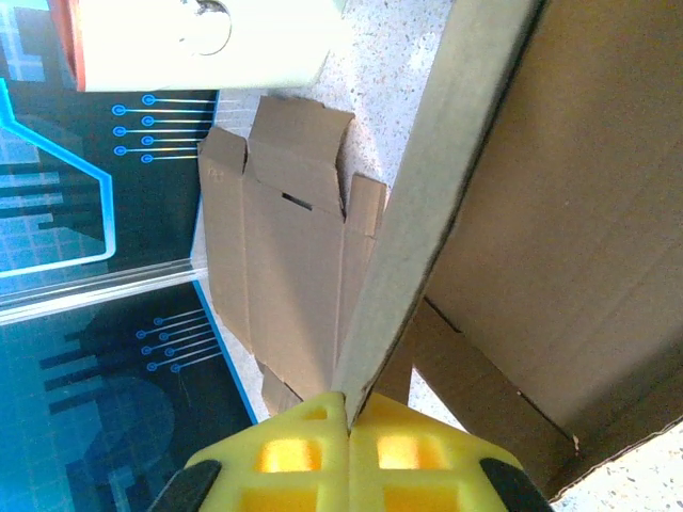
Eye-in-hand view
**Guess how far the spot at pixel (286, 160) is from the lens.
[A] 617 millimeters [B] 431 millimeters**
B

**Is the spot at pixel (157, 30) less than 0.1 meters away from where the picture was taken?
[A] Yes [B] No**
B

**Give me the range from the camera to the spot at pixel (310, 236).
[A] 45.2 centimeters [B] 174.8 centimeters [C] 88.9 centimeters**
A

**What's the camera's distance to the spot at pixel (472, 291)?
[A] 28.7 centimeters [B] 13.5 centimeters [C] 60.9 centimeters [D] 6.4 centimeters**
A

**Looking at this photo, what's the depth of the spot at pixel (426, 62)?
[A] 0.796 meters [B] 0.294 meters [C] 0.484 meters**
B

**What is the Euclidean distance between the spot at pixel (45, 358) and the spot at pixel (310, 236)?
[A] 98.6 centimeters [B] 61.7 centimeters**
B

